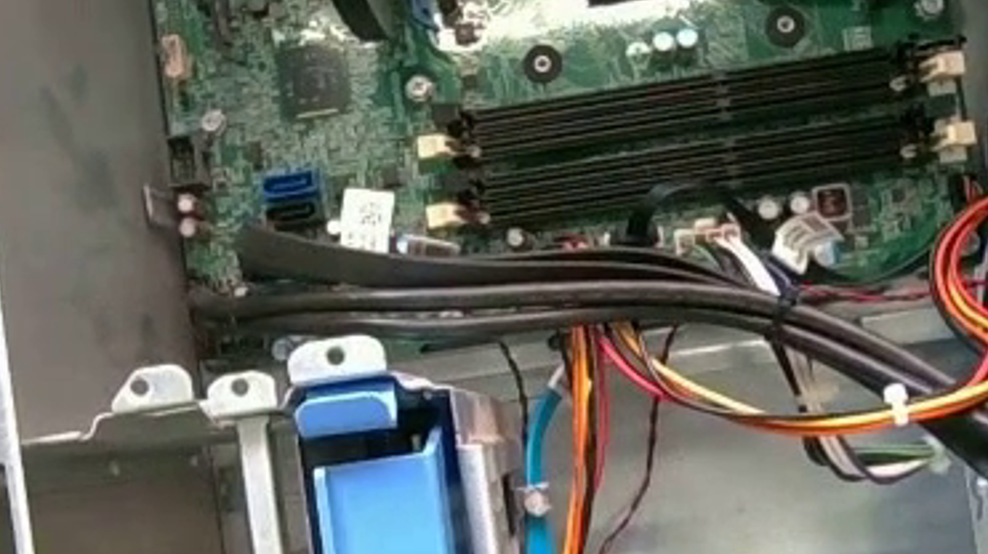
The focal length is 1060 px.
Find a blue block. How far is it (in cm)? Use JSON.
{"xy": [387, 528], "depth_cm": 18.6}
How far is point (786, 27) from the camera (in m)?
0.32
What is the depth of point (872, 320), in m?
0.32
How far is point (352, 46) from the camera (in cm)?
33.0
